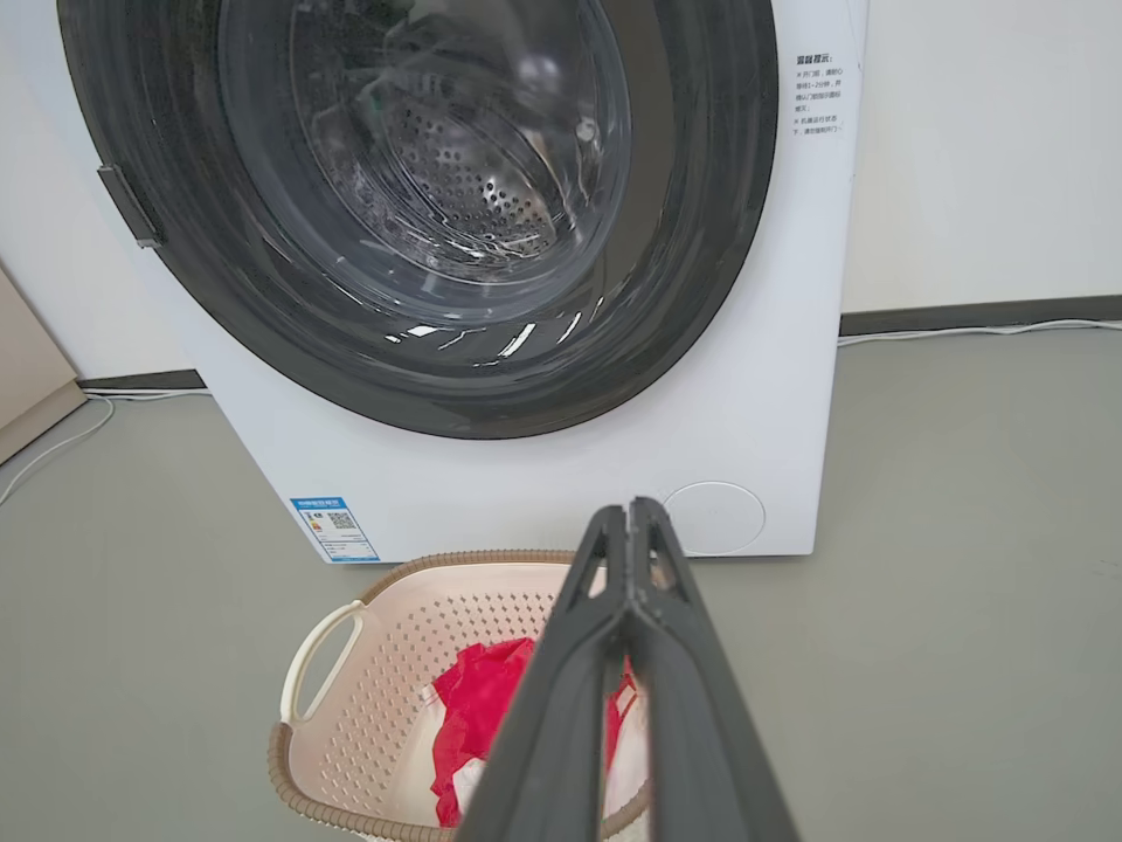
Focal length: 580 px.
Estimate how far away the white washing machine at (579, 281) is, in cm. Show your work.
Physical span ≈ 61.9 cm
Edge pixels: (145, 281), (839, 281)
Span in the image = 839 − 145 = 694 px
Distance = focal length × physical span ÷ span in the image = 580 × 61.9 ÷ 694 = 51.7 cm
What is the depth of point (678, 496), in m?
0.634
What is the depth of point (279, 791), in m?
0.396
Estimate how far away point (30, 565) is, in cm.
90.0
